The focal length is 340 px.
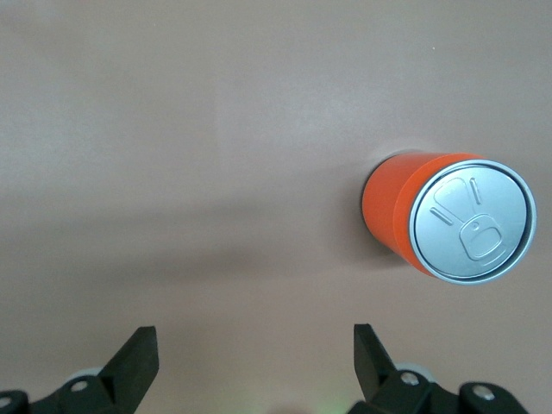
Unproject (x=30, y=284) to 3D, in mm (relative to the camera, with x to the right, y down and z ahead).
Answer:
(-486, 149, 649)

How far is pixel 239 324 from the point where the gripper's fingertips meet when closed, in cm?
53.6

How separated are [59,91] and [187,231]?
336mm

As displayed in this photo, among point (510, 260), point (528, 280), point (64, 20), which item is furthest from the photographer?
point (528, 280)

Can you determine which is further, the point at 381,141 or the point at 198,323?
the point at 198,323

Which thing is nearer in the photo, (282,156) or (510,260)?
(510,260)

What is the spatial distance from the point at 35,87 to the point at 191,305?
489mm

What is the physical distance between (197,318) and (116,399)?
23.98 inches

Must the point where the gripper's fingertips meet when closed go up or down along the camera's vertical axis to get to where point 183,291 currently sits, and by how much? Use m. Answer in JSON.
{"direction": "down", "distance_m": 0.104}

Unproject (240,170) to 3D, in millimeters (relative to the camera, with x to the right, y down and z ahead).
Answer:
(-70, -70, 615)

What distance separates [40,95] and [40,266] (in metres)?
0.32

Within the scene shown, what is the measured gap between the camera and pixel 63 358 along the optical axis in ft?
2.22

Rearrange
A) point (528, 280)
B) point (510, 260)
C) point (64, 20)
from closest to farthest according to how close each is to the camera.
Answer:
point (510, 260), point (64, 20), point (528, 280)

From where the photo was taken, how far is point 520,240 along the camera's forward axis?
43.6 cm

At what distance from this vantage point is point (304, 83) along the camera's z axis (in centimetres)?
58.8

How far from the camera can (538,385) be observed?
69.1 centimetres

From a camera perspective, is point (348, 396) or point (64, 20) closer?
point (64, 20)

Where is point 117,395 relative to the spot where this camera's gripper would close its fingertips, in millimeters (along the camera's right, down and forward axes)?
(-45, 6, -48)

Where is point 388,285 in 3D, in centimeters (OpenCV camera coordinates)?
(21.7, 15.1, 65.4)

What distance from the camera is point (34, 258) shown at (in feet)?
2.10

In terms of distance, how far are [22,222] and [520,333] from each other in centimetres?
100.5

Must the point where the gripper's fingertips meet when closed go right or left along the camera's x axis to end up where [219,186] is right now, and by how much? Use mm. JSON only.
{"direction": "left", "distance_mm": 98}

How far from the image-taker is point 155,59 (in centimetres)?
58.0

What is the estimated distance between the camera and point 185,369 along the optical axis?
68.3 centimetres

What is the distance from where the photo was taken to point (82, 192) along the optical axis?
24.38 inches

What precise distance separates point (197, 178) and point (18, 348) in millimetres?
512

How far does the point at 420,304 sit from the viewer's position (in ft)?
2.17
